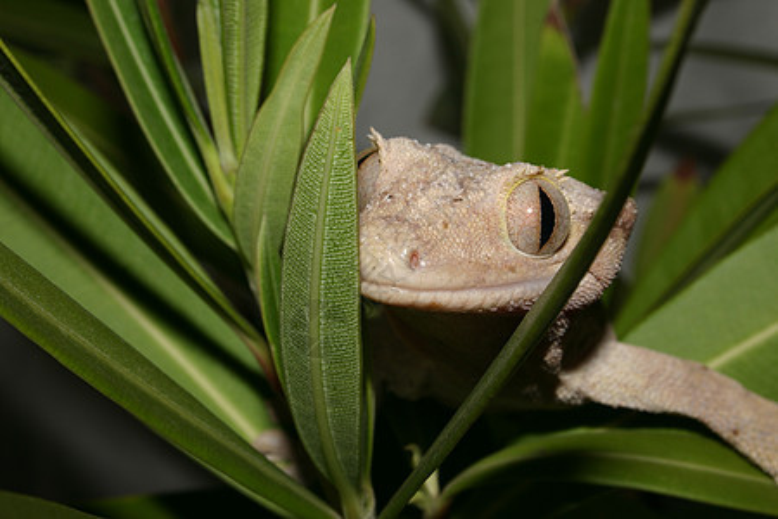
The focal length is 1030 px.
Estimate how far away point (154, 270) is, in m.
0.123
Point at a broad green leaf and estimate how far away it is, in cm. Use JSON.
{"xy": [277, 146], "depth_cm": 9.9}
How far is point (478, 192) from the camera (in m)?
0.105
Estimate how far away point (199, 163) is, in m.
0.112
